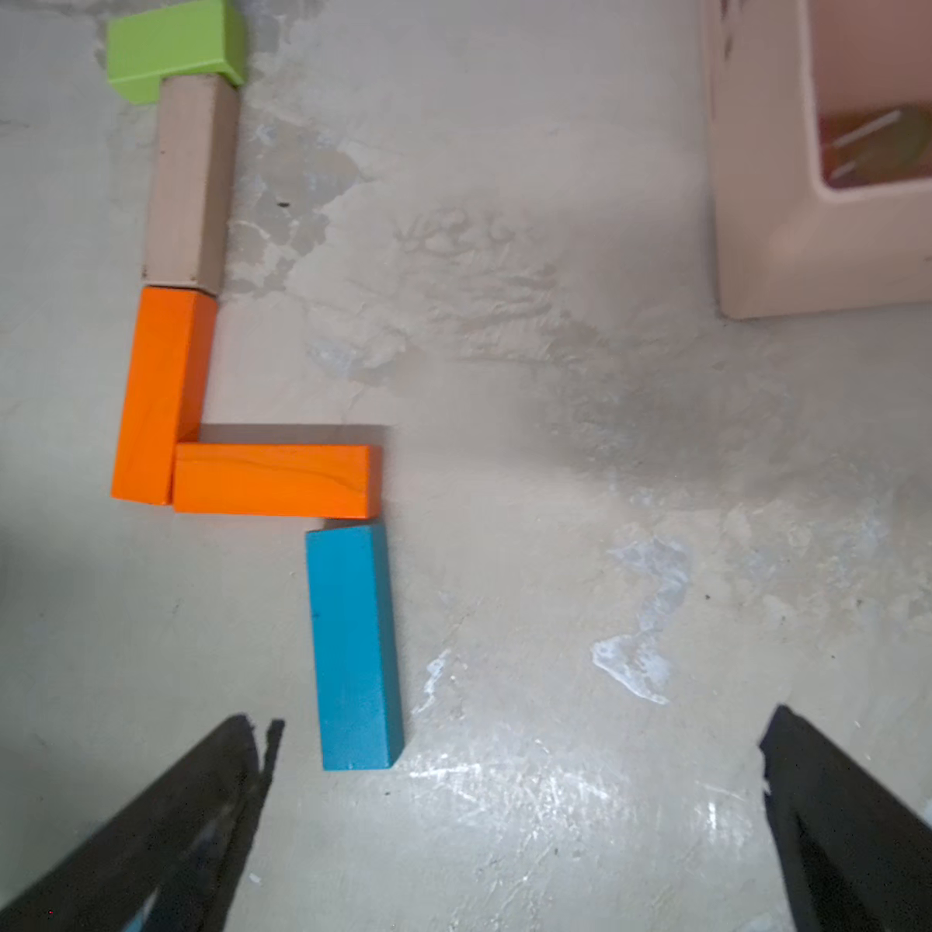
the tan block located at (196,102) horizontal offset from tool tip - left 14.6 cm
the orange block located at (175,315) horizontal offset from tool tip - left 15.1 cm
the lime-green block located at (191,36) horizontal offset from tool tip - left 14.9 cm
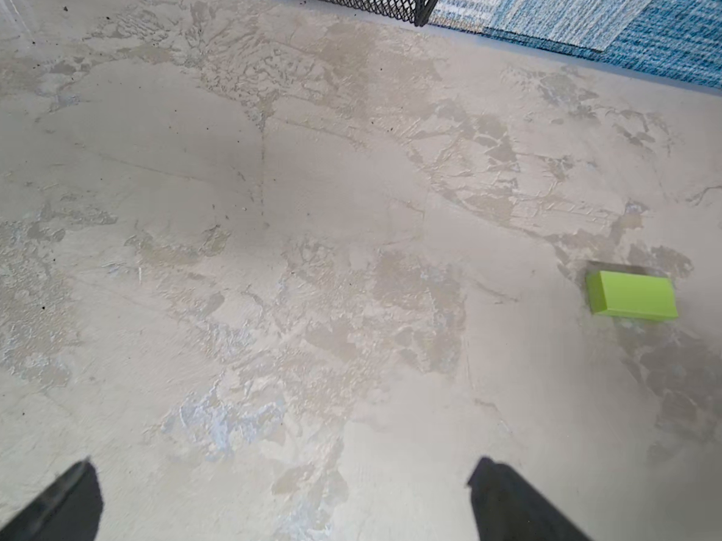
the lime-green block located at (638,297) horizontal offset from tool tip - right 25.7 cm
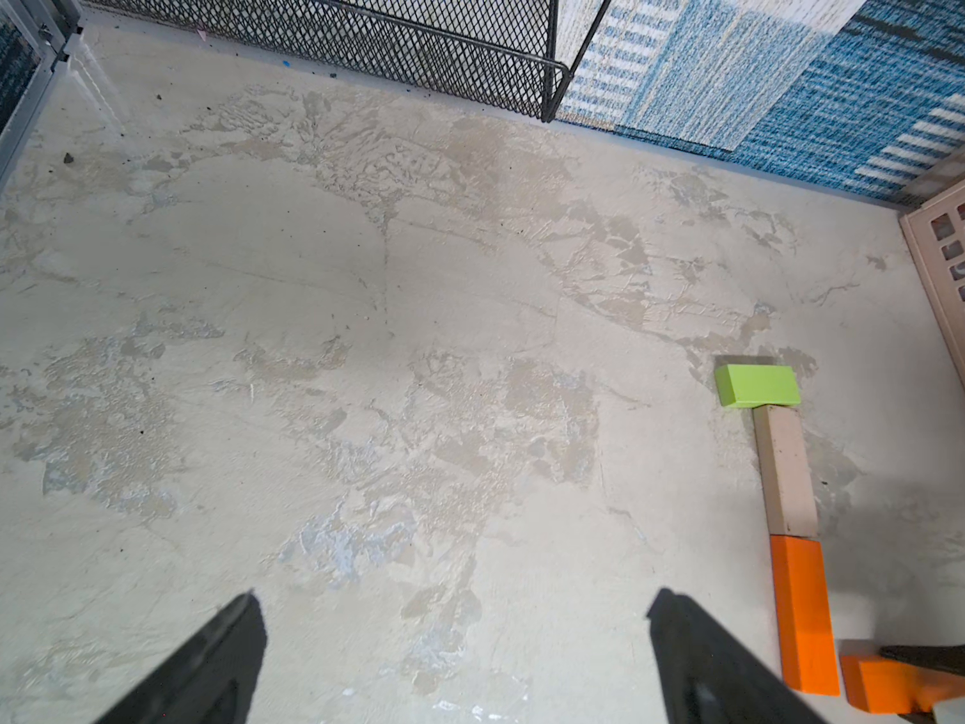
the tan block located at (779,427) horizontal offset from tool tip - right 23.4 cm
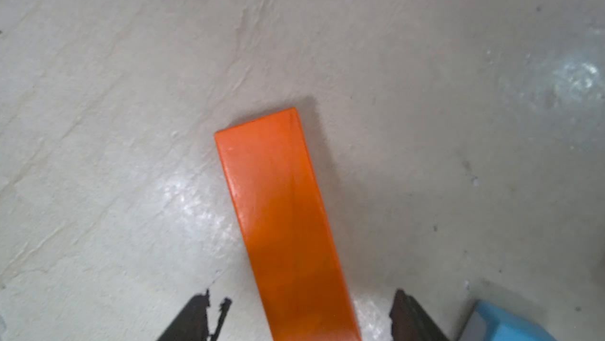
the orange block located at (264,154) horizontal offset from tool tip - left 1.3 cm
